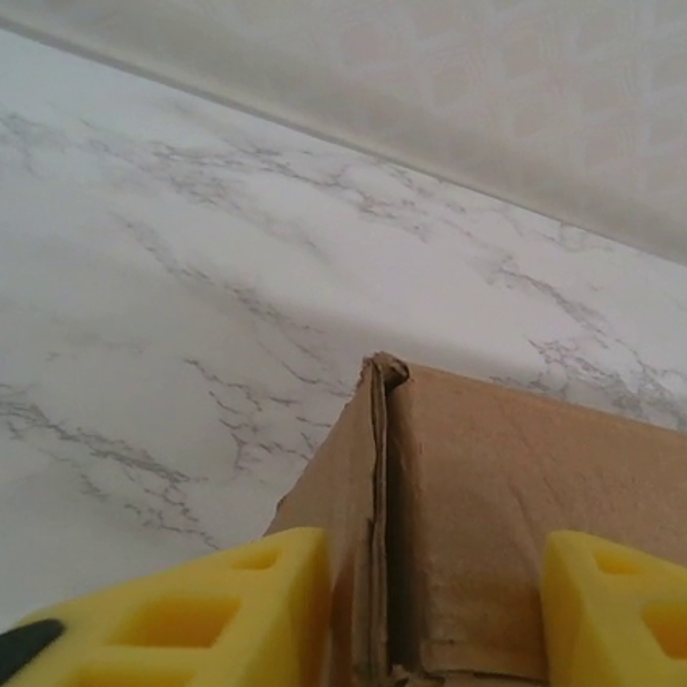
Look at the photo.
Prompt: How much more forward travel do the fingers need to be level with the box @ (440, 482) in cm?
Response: 0.8 centimeters.

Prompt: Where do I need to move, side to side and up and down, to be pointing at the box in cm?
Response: Right by 0.0 centimeters; up by 0.9 centimeters.

